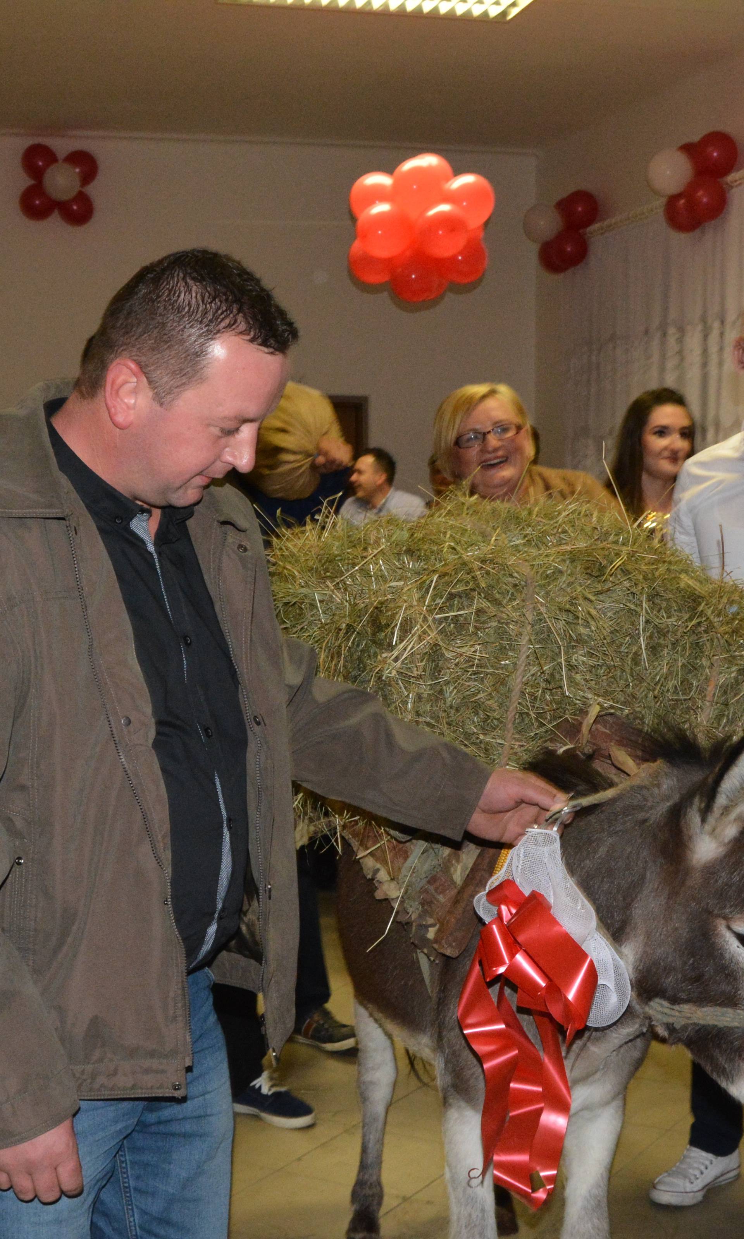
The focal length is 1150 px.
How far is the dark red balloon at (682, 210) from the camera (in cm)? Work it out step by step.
Opposite edges: (670, 195), (688, 232)
Physical size ≈ 27.9 cm
Size in pixels = √((688 − 670)² + (232 − 195)²) = 41 px
Depth = focal length × physical size ÷ size in pixels = 1150 × 27.9 ÷ 41 = 782.6 cm
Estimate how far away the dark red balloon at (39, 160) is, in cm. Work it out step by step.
Opposite edges: (50, 147), (27, 175)
Physical size ≈ 28.0 cm
Size in pixels = √((50 − 27)² + (175 − 147)²) = 36 px
Depth = focal length × physical size ÷ size in pixels = 1150 × 28.0 ÷ 36 = 894.4 cm
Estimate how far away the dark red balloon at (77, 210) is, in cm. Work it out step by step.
Opposite edges: (61, 218), (92, 200)
Physical size ≈ 28.4 cm
Size in pixels = √((92 − 61)² + (218 − 200)²) = 36 px
Depth = focal length × physical size ÷ size in pixels = 1150 × 28.4 ÷ 36 = 907.2 cm
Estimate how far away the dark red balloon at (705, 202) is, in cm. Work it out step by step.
Opposite edges: (699, 174), (699, 225)
Physical size ≈ 33.2 cm
Size in pixels = 225 − 174 = 51 px
Depth = focal length × physical size ÷ size in pixels = 1150 × 33.2 ÷ 51 = 748.6 cm
